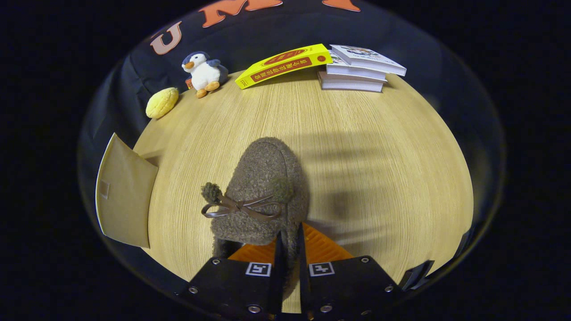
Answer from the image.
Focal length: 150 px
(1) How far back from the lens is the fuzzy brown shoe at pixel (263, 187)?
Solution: About 143 mm.
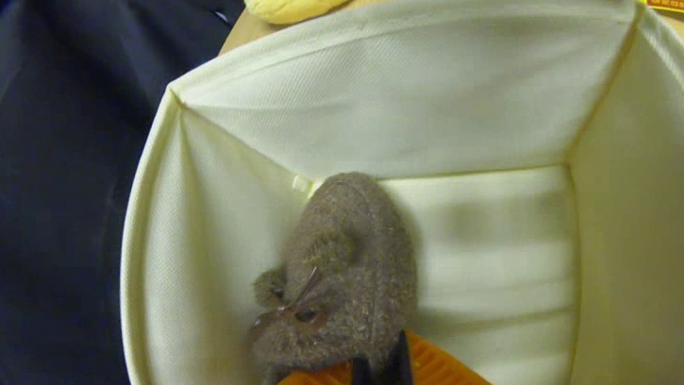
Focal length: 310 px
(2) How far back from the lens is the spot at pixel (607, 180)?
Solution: About 122 mm.
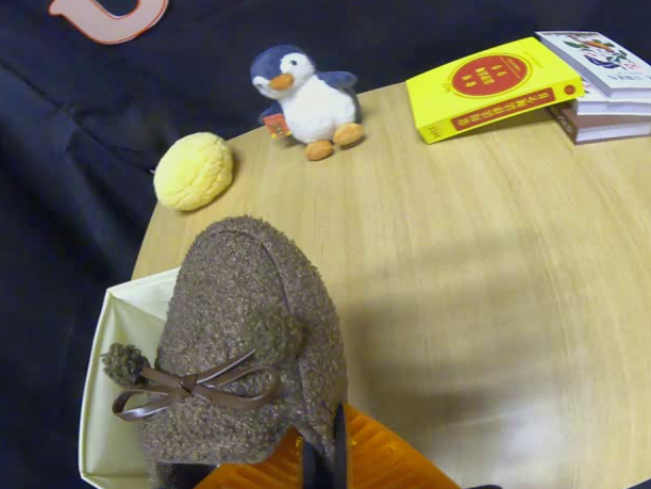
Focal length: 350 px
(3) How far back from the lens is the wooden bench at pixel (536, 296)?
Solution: About 321 mm.
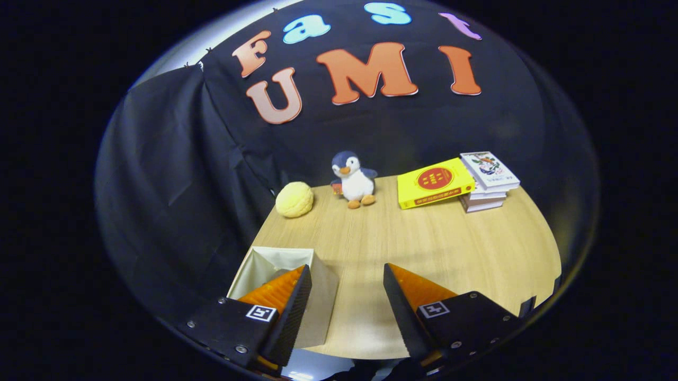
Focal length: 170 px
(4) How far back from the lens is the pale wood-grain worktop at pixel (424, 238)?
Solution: About 453 mm.
